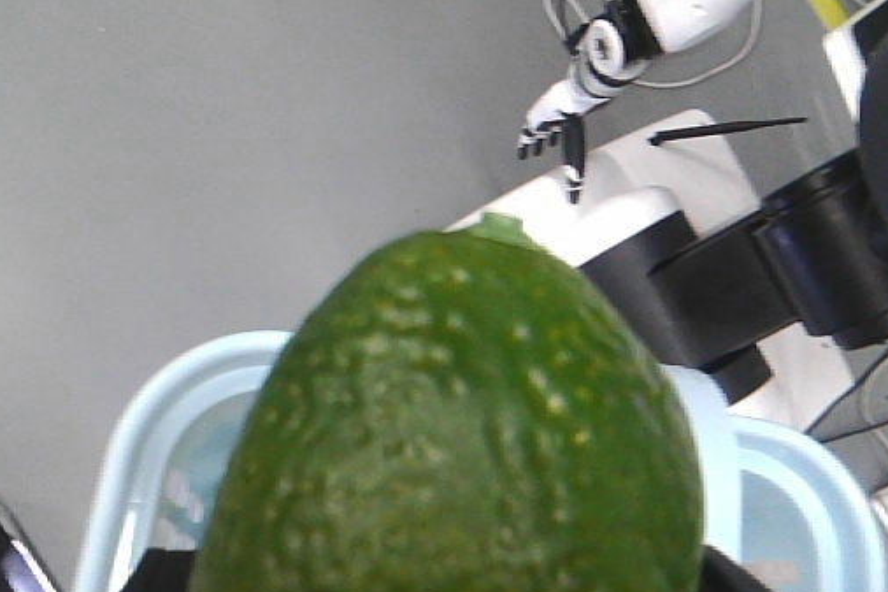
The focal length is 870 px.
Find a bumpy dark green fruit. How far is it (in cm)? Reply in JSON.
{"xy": [446, 494], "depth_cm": 8.2}
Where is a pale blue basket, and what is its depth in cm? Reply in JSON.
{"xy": [114, 494], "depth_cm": 28.6}
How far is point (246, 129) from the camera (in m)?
1.262
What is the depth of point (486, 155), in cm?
138.3
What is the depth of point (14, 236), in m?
1.127
